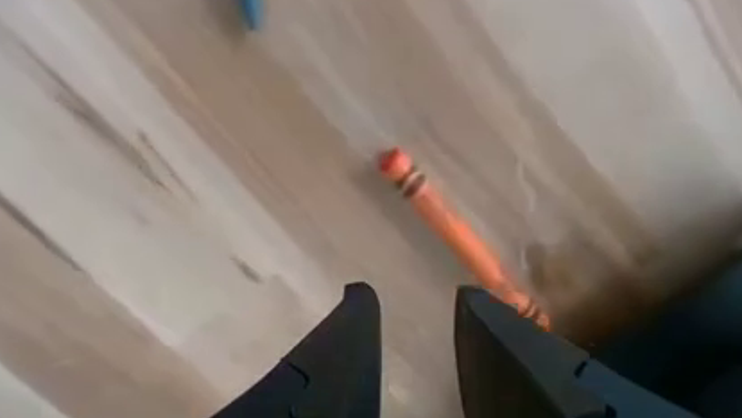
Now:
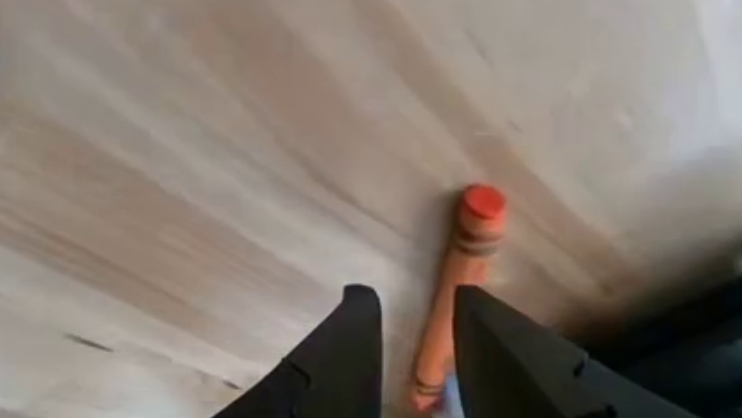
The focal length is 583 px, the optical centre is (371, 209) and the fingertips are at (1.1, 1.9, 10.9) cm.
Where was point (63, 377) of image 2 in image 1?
[218, 311]
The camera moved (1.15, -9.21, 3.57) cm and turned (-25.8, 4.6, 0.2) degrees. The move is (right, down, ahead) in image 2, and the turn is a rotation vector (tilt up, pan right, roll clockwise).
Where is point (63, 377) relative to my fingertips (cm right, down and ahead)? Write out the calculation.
In image 1: (218, 311)
Lens distortion: small
Corrected for the turn = (218, 311) rotated by (25.8, -4.6, -0.2) degrees = (162, 43)
Disparity in y = 43 − 377 = -334 px
Pixels from centre = 43 − 209 = -166 px
Depth = (focal length × move down − pixels from centre × move ahead) / disparity = (583 × (-9.21) − (-166) × 3.57) / (-334) = (-5369.43 − (-592.62)) / (-334) = -4776.81 / (-334) = 14.3 cm
Right of the camera ≈ -7.7 cm
Down from the camera ≈ 4.2 cm
Offset = (right, down, depth) − fingertips = (-7.7, 4.2, 14.3) − (1.1, 1.9, 10.9) = (-8.8, 2.3, 3.4) cm
Between the fingers? no
